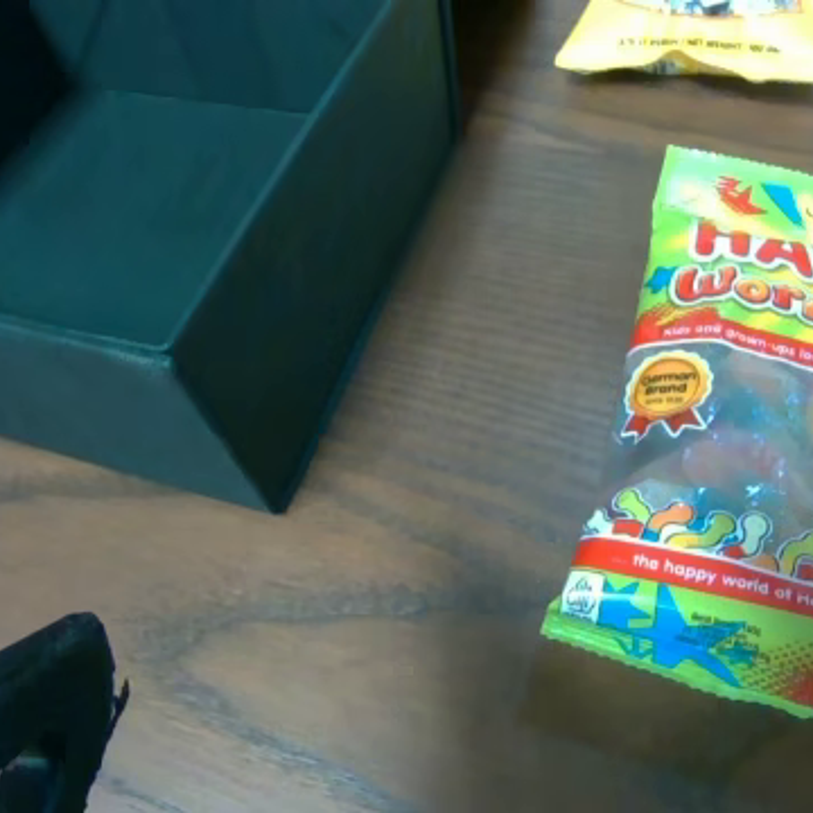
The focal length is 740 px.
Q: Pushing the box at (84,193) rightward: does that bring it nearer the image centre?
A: yes
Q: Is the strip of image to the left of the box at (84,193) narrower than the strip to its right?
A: yes
